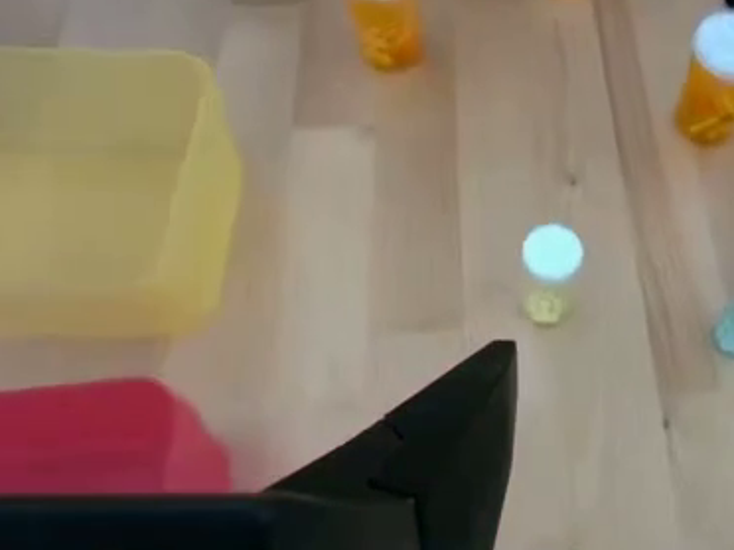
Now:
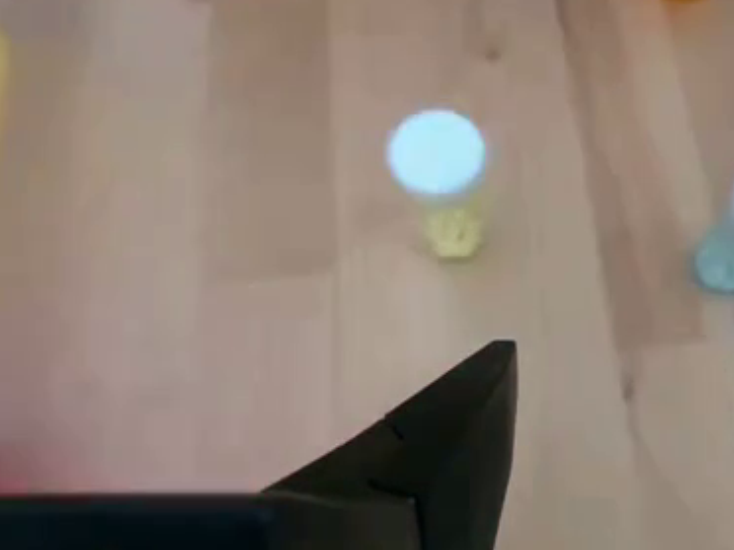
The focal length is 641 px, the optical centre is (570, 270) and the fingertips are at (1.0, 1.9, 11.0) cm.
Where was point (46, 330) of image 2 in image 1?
[267, 357]
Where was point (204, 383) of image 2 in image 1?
[370, 399]
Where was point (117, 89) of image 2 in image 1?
[312, 196]
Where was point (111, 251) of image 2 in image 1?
[309, 305]
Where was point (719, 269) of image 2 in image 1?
[731, 339]
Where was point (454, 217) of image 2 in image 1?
[546, 295]
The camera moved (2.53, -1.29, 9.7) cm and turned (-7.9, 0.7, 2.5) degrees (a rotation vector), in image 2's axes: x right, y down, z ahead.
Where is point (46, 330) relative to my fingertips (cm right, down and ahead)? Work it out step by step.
Same point in image 1: (267, 357)
Lens distortion: small
Corrected for the turn = (267, 357) rotated by (7.9, -0.7, -2.5) degrees = (263, 282)
Parallax in x = 263 - 46 = 217 px
Pixels from centre = 263 - 570 = -307 px
Depth = (focal length * move right - pixels from centre * move ahead) / parallax = (641 * 2.53 - (-307) * 9.7) / 217 = (1621.73 - (-2977.9)) / 217 = 4599.63 / 217 = 21.2 cm
Right of the camera ≈ -17.6 cm
Down from the camera ≈ 2.0 cm
From the fingertips = (right, down, depth) - fingertips = (-17.6, 2.0, 21.2) - (1.0, 1.9, 11.0) = (-18.6, 0.1, 10.2) cm
If I closed now, would that point be between the fingertips? no
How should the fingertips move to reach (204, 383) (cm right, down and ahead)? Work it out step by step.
Same point in image 1: (370, 399)
Lens distortion: small
Corrected for the turn = (370, 399) rotated by (7.9, -0.7, -2.5) degrees = (369, 318)
Parallax in x = 369 - 204 = 165 px
Pixels from centre = 369 - 570 = -201 px
Depth = (focal length * move right - pixels from centre * move ahead) / parallax = (641 * 2.53 - (-201) * 9.7) / 165 = (1621.73 - (-1949.7)) / 165 = 3571.43 / 165 = 21.6 cm
Right of the camera ≈ -12.5 cm
Down from the camera ≈ 3.8 cm
From the fingertips = (right, down, depth) - fingertips = (-12.5, 3.8, 21.6) - (1.0, 1.9, 11.0) = (-13.5, 1.9, 10.6) cm
If I closed now, would that point be between the fingertips? no
